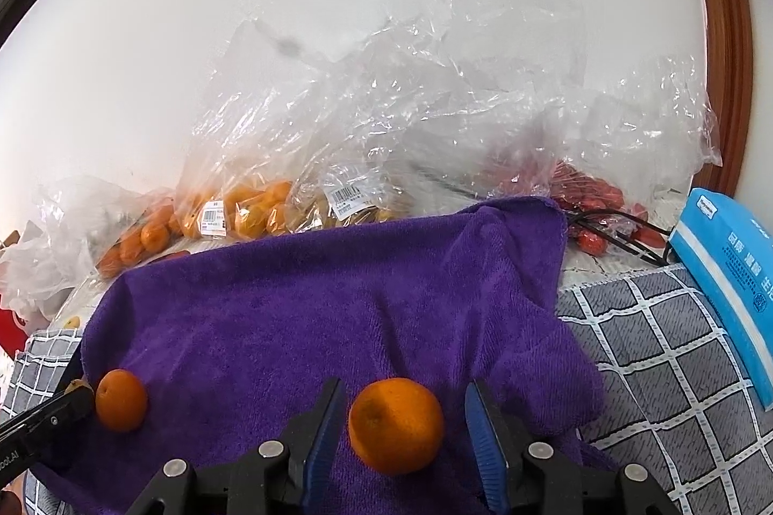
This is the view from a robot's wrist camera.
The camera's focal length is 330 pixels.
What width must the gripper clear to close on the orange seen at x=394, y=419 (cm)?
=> I'd estimate 3.7 cm.
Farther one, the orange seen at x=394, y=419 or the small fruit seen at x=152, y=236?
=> The small fruit, it's more distant.
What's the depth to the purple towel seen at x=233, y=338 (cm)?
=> Around 20.1 cm.
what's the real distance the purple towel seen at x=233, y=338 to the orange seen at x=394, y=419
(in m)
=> Roughly 0.141 m in a straight line.
